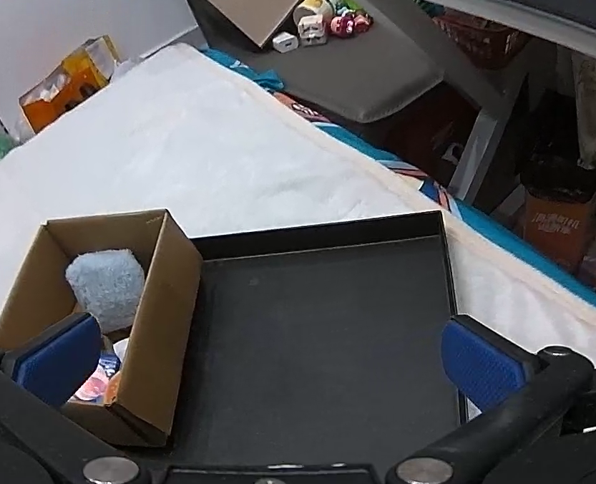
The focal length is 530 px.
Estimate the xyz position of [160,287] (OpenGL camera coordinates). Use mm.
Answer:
(-116, -40, -441)

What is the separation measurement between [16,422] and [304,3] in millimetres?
943

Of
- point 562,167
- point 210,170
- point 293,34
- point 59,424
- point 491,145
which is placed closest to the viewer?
point 59,424

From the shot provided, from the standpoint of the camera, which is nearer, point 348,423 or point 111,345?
point 348,423

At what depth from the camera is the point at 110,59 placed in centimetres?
163.9

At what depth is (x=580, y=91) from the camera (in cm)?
65.8

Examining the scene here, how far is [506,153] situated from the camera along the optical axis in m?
0.87

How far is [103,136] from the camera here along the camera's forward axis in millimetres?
796

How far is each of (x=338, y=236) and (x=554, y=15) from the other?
0.29 m

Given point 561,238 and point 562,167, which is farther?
point 561,238

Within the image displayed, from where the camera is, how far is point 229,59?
0.85 m

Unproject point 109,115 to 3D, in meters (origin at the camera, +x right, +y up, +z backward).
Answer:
(-0.313, 0.207, -0.830)

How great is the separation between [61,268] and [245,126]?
1.012 feet

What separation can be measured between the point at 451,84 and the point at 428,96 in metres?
0.04

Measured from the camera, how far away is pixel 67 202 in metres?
0.70

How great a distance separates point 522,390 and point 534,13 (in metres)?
0.35

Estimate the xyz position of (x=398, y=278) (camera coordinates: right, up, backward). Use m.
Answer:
(0.093, -0.034, -0.488)

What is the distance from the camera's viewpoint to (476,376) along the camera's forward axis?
111 mm

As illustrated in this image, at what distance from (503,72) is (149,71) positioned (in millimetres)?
600

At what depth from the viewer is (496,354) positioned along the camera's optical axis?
0.336ft

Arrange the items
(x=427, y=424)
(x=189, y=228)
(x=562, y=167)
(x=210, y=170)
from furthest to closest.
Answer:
(x=562, y=167), (x=210, y=170), (x=189, y=228), (x=427, y=424)

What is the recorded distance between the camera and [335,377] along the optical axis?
0.44 metres

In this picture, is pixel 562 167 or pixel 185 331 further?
pixel 562 167
